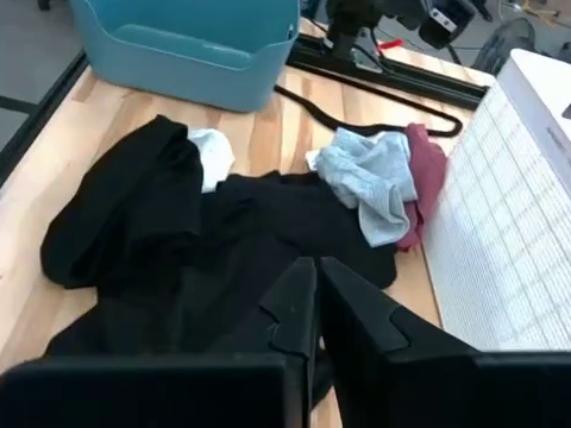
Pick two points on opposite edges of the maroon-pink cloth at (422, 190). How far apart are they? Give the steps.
Physical span ≈ 12.9 cm
Opposite edges: (418, 243), (427, 133)
Span in pixels = √((427 - 418)² + (243 - 133)²) = 110 px
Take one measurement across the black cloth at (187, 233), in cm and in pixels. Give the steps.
Physical span ≈ 29.4 cm
Opposite edges: (44, 241), (358, 225)
Span in pixels = √((358 - 44)² + (241 - 225)²) = 314 px
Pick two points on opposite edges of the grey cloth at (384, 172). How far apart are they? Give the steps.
Physical span ≈ 9.1 cm
Opposite edges: (343, 202), (409, 155)
Span in pixels = √((409 - 343)² + (202 - 155)²) = 81 px
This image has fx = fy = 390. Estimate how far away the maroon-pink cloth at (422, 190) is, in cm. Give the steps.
Depth = focal length × physical span / span in pixels = 390 × 12.9 / 110 = 45.7 cm
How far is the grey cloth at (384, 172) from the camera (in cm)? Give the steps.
Depth = focal length × physical span / span in pixels = 390 × 9.1 / 81 = 43.8 cm
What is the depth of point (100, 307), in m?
0.288
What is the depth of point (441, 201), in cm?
43.8
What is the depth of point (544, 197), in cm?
29.3
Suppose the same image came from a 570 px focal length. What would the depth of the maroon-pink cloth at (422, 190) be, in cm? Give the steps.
Depth = focal length × physical span / span in pixels = 570 × 12.9 / 110 = 66.8 cm
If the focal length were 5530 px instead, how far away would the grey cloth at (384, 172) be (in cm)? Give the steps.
Depth = focal length × physical span / span in pixels = 5530 × 9.1 / 81 = 621.3 cm
